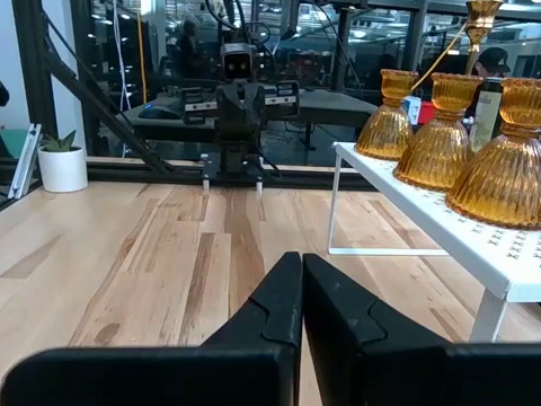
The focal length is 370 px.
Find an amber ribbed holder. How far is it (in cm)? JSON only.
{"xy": [502, 192], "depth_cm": 23.3}
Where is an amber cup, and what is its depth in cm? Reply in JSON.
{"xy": [386, 134], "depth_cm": 38.8}
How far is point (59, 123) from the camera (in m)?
0.71
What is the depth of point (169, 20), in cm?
321.4
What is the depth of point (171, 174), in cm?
74.7
